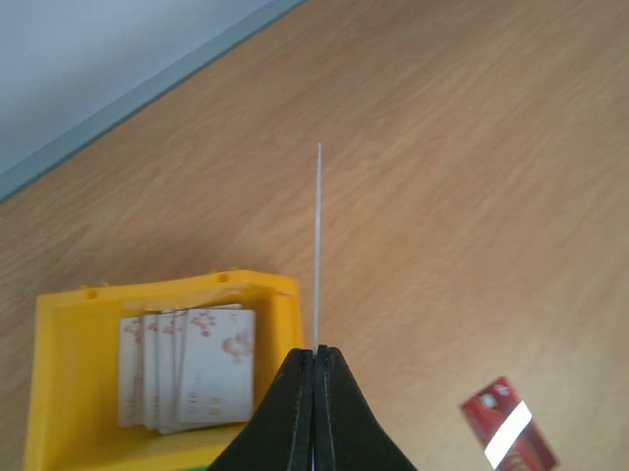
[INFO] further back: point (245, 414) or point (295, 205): Point (295, 205)
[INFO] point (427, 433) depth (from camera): 33 centimetres
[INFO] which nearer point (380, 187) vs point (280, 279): Point (280, 279)
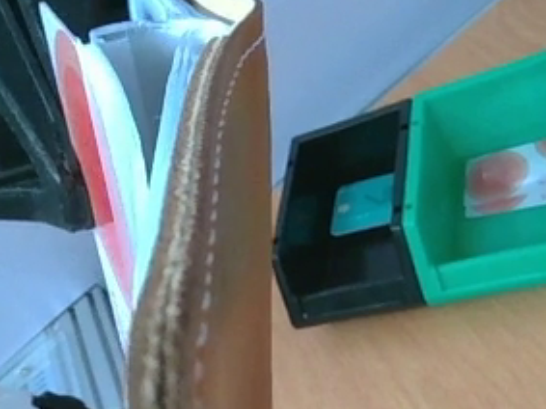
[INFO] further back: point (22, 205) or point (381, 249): Point (381, 249)
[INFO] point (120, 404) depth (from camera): 75 centimetres
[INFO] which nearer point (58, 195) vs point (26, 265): Point (58, 195)
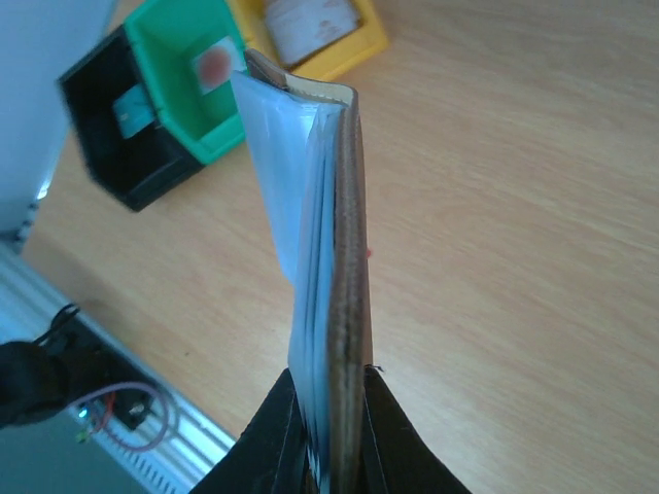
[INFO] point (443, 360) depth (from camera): 40 centimetres
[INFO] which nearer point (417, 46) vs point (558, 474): Point (558, 474)
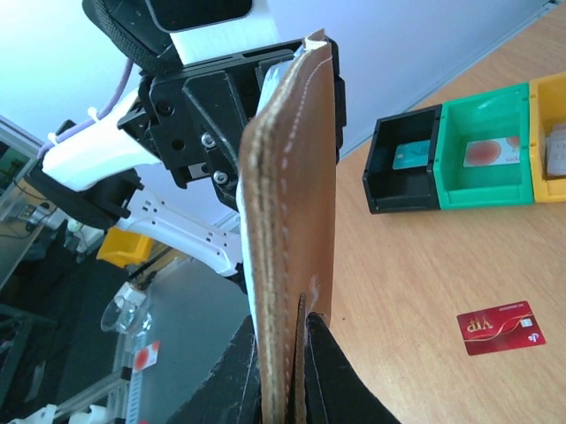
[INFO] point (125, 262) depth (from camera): 102 centimetres
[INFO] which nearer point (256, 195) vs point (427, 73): Point (256, 195)
